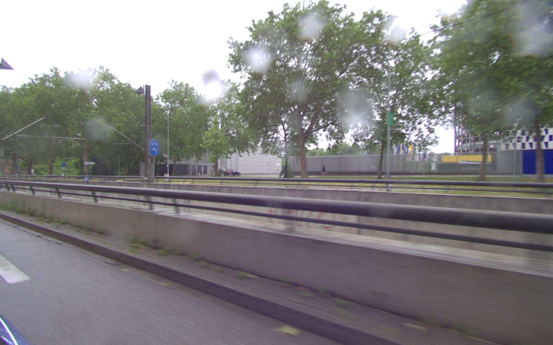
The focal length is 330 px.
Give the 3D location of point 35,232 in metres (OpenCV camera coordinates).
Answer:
(-5.86, 1.43, 8.11)

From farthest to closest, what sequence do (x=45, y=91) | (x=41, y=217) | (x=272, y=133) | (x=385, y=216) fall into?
(x=45, y=91) → (x=272, y=133) → (x=385, y=216) → (x=41, y=217)

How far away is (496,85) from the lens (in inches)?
749

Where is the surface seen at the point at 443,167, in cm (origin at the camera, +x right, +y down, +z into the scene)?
(2303, -61, 4616)

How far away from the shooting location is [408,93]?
135ft

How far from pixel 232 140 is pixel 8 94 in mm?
50859

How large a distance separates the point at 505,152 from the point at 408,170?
38.7 ft

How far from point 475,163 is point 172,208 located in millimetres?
40453

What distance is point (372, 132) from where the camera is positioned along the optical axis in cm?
4464

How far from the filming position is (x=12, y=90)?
72670mm

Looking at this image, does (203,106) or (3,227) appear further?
(203,106)

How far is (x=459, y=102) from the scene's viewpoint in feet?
113

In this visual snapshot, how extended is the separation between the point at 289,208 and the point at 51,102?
57.3 meters

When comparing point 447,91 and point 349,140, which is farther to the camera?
point 349,140

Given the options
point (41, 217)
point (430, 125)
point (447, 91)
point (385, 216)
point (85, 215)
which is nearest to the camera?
point (85, 215)

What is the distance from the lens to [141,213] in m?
21.4

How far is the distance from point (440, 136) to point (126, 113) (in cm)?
5154

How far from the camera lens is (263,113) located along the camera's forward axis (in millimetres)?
40645

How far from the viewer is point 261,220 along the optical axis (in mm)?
14719

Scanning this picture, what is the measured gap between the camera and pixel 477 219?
951cm

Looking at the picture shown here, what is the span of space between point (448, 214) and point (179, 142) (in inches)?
2344

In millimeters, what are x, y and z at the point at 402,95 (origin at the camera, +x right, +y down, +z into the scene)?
(14319, -8520, 37870)
